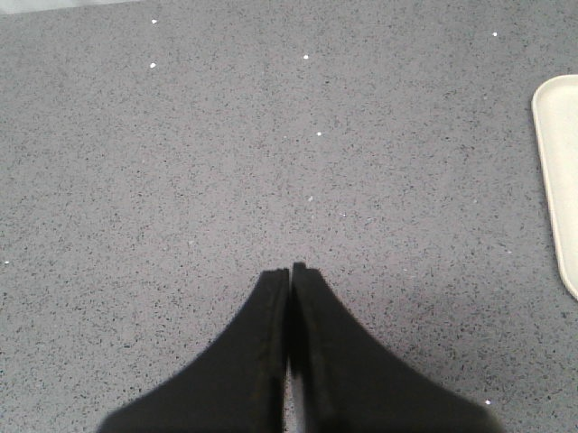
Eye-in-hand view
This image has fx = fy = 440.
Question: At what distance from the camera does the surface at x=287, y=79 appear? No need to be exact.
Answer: 0.49 metres.

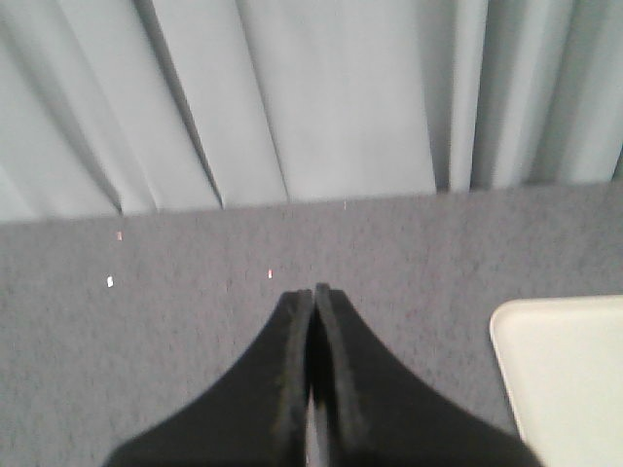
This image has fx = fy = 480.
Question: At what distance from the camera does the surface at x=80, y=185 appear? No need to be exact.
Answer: 0.62 metres.

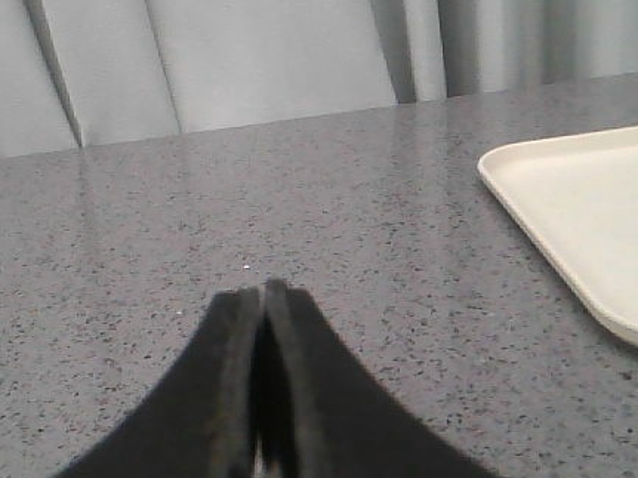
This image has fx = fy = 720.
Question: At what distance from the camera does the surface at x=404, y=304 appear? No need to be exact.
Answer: 0.33 metres.

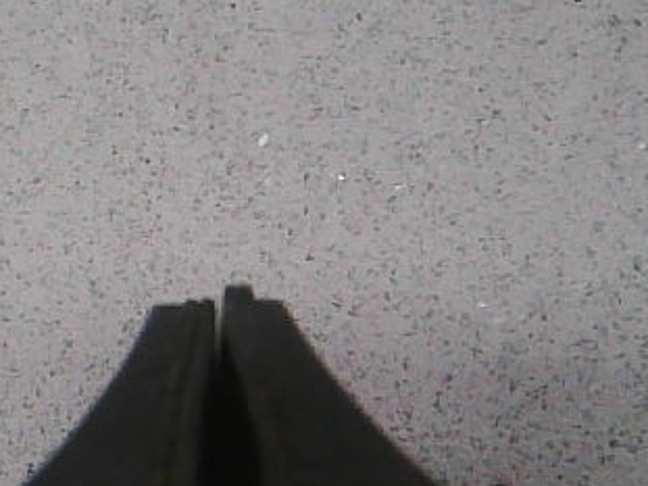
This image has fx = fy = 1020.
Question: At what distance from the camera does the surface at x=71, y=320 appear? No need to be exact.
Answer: 0.39 metres.

